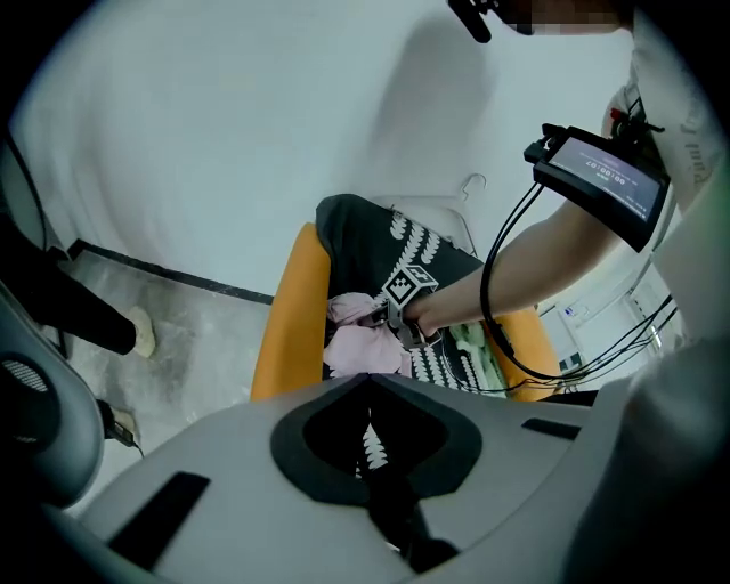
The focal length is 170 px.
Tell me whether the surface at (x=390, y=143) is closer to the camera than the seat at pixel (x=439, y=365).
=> Yes
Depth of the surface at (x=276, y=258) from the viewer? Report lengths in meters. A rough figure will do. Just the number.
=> 0.56
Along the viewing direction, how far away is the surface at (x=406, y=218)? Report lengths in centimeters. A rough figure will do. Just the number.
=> 45
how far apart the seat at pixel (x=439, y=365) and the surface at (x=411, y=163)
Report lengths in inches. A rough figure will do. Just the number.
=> 24
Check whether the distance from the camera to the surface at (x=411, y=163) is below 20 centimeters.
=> No
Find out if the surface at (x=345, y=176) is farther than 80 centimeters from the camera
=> No
